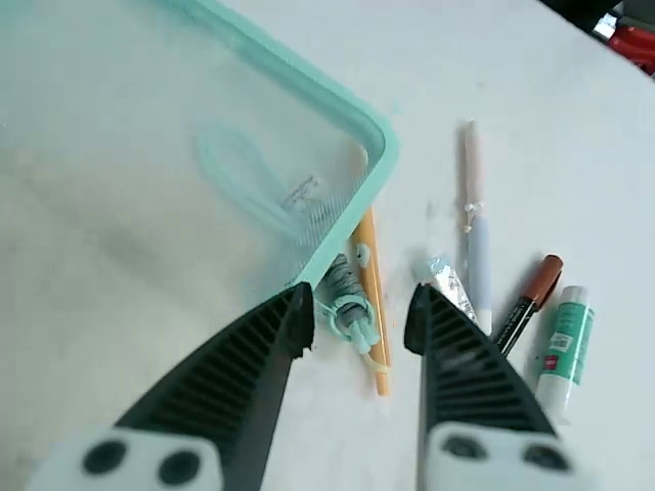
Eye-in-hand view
Say how far point (467, 455) is from the orange pencil at (367, 270). Use centimetres. 17.9
Tell me which of the orange pencil at (367, 270) and point (527, 151) is more distant from the lens. point (527, 151)
Which is closest to the camera between point (467, 455) and point (547, 357)? point (467, 455)
what depth is point (567, 314) at
Use centimetres. 28.5
please estimate depth for point (237, 313)
Use centimetres. 22.8
